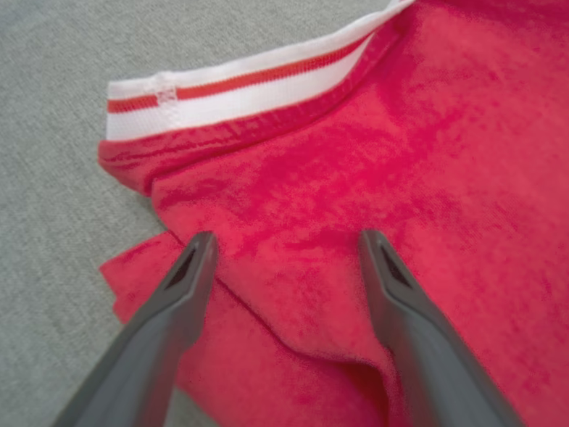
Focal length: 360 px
> If I'm looking through this camera, how far away is the garment at [462, 170] (centimeters)?
approximately 11.7 centimetres
> i need the depth for the spot at [175, 29]
(Unit: centimeters)
approximately 16.5 centimetres
> Looking at this photo, what's the depth of the spot at [114, 320] (centimeters)?
approximately 10.6 centimetres
> Taking 30 centimetres as the threshold, is the spot at [41, 26] beyond it from the camera? Yes or no?
no
